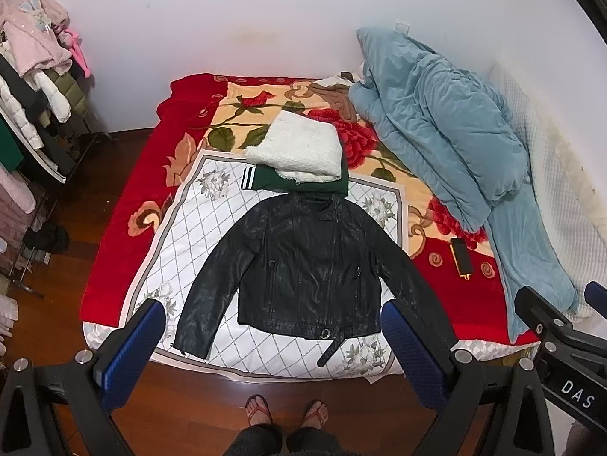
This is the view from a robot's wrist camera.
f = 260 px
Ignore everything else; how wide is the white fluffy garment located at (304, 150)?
Approx. 26.2 cm.
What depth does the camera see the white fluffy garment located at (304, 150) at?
Approx. 81.1 cm.
